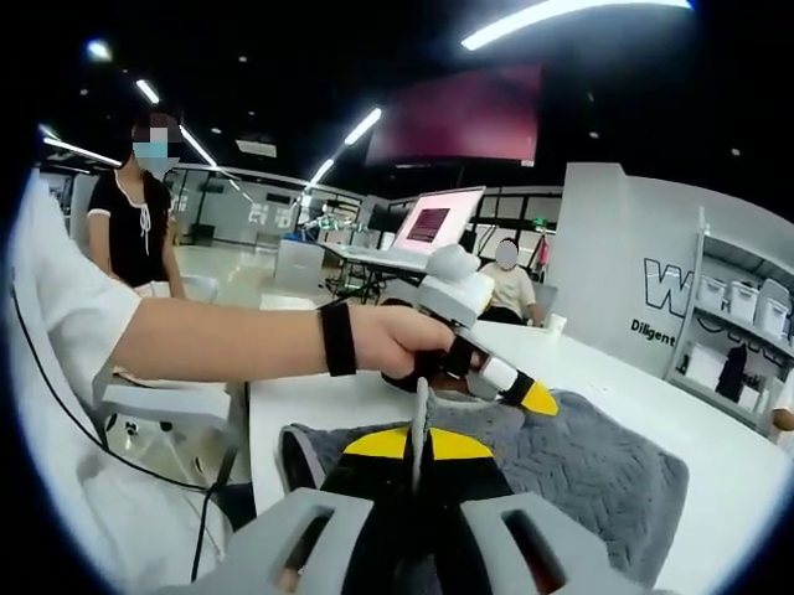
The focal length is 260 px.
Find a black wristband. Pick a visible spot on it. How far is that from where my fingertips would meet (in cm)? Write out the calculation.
Where the fingertips would meet: at (433, 416), depth ≈ 12.8 cm
Black wristband: at (335, 316), depth ≈ 20.6 cm
Ahead = object depth − fingertip depth = 20.6 − 12.8 = 7.8 cm
Right of the fingertips ≈ -7.2 cm
Down from the fingertips ≈ -5.0 cm
Distance = √(ahead² + right² + down²) = √(7.8² + (-7.2)² + (-5.0)²) = 11.7 cm
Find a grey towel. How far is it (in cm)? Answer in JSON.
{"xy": [597, 470], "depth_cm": 15.2}
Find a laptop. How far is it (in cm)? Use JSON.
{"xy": [437, 222], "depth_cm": 70.8}
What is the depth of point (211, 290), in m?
0.726
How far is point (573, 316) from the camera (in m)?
2.350
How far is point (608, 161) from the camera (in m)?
1.925
